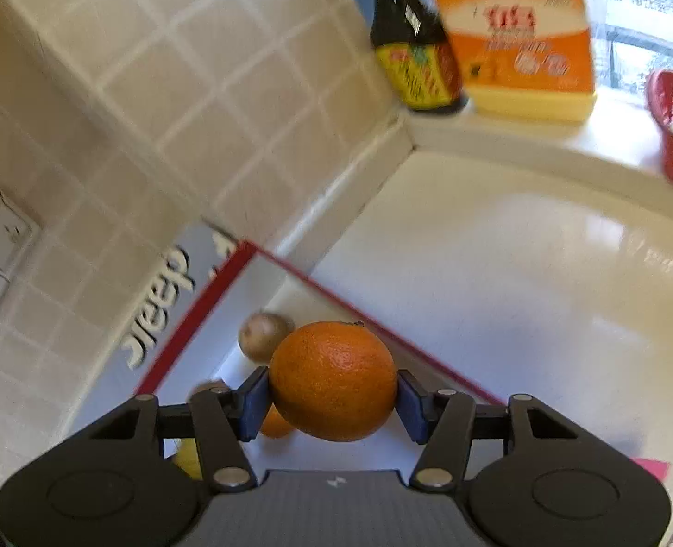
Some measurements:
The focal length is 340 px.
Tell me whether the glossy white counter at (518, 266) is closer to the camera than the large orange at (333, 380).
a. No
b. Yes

a

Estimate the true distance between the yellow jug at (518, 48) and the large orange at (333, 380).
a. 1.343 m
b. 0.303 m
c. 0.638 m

b

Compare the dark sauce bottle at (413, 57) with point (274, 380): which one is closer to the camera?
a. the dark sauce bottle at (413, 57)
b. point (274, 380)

b

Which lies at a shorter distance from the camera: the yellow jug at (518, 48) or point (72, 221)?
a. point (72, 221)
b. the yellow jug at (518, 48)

b

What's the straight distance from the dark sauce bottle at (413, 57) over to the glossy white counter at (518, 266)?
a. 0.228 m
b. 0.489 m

a

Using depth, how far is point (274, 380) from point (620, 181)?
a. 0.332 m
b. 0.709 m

a

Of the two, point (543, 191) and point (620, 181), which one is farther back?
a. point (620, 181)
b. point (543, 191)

b

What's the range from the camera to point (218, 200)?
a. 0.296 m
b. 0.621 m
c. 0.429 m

a

